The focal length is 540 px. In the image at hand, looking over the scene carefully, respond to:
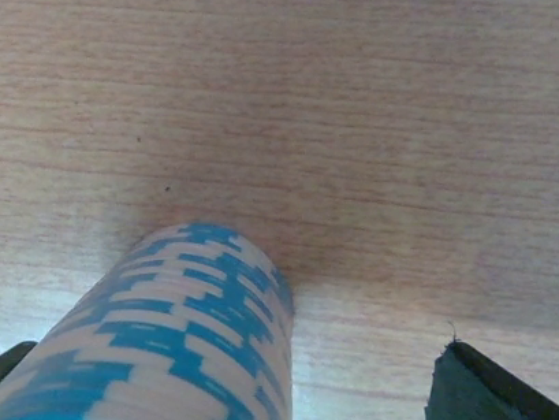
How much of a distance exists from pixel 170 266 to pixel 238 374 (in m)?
0.027

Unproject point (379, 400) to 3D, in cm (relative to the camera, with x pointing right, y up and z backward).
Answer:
(2.1, -4.0, -11.8)

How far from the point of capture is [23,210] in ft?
0.366

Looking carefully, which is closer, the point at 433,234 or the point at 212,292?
the point at 212,292

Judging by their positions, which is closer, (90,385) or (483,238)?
(90,385)

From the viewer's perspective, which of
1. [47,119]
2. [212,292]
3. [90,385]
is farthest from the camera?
[47,119]

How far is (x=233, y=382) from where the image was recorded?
0.069 m

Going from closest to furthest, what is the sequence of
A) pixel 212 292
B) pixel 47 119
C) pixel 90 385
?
pixel 90 385 < pixel 212 292 < pixel 47 119

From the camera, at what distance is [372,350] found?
116 millimetres

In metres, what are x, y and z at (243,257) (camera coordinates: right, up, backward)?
(-0.007, -0.009, -0.103)

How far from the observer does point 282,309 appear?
103 millimetres

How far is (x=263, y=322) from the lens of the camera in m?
0.089

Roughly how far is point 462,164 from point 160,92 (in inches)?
2.39

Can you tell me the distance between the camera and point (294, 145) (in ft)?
0.349

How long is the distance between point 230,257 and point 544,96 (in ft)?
0.216

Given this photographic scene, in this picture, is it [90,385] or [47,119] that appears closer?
[90,385]

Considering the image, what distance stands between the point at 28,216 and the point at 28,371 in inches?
2.18

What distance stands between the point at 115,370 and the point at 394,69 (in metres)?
0.073

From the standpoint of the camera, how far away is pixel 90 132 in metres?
0.107

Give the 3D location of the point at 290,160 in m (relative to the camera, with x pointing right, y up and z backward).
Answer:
(0.002, 0.010, -0.107)

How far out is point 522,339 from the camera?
11.4 cm

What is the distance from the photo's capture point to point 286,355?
9.4cm
